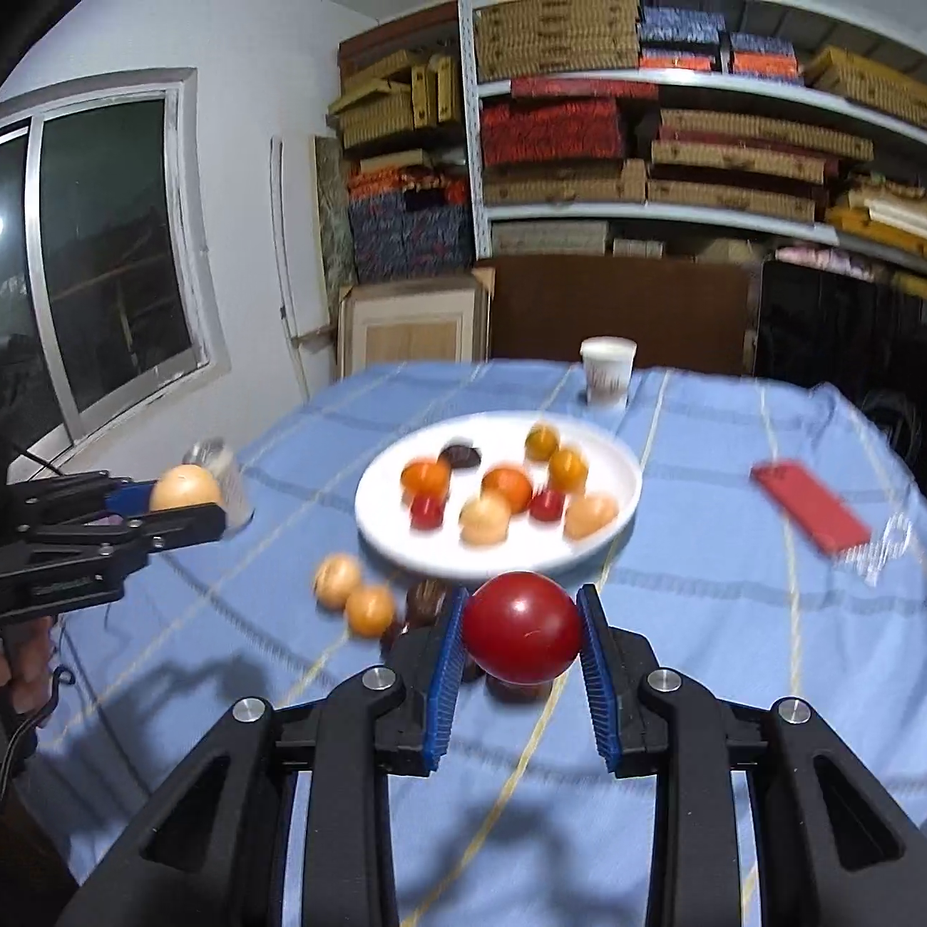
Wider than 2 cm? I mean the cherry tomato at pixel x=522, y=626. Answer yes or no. yes
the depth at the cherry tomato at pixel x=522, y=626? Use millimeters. Around 106 mm.
